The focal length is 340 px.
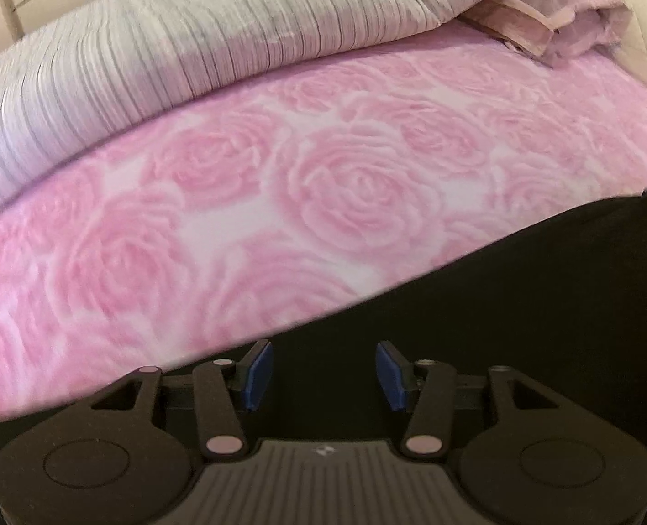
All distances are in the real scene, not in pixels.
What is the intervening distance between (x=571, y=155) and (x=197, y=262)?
393mm

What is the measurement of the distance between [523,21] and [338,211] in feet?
1.696

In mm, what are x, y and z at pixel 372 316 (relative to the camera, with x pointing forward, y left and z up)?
(200, -29, -33)

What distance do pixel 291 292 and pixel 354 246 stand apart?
0.055m

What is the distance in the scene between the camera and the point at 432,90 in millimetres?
341

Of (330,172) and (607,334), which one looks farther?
(330,172)

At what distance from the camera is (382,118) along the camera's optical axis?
30.8cm

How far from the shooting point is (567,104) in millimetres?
356

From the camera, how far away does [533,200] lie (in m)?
0.254

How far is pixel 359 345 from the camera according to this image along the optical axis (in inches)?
7.51

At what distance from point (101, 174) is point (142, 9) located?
261 millimetres

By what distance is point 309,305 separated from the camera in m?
0.209

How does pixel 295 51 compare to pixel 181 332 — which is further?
pixel 295 51

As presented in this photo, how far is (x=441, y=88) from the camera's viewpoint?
0.343m

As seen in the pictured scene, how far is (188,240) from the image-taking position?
0.236 meters

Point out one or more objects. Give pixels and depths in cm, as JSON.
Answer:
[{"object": "pink rose-patterned bedspread", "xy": [331, 193], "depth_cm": 25.7}, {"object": "grey striped duvet", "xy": [194, 56], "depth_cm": 28.6}]

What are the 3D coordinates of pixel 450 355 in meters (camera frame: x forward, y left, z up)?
(0.184, -0.075, -0.055)

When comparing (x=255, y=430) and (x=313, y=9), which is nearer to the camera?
(x=255, y=430)
